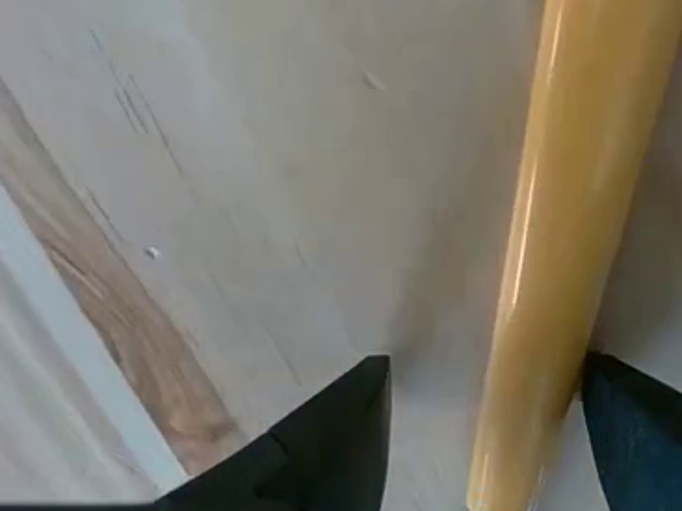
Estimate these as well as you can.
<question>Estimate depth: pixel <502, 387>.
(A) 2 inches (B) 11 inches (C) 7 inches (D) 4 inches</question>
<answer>D</answer>
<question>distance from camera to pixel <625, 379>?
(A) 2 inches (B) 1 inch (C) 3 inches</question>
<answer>C</answer>
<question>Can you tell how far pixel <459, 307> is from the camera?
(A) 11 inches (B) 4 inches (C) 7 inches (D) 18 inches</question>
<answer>B</answer>
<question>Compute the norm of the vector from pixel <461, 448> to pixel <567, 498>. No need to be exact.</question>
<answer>1 inch.</answer>
